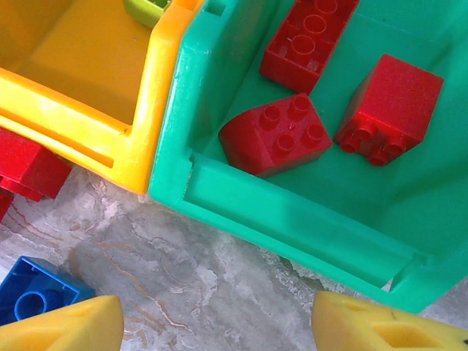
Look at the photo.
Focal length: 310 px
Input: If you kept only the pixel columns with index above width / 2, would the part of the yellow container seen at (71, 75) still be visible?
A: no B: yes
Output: A
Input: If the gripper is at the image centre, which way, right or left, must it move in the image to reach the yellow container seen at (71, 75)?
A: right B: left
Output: B
